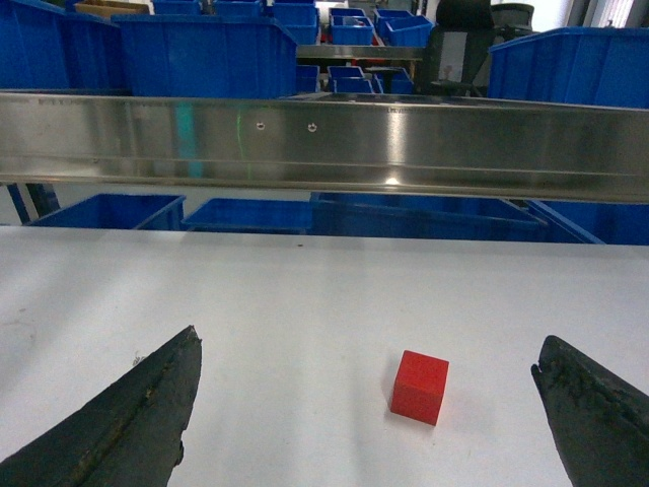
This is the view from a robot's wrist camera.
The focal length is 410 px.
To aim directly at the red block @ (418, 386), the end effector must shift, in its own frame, down.
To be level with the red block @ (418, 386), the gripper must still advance 128 millimetres.
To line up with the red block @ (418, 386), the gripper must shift right.
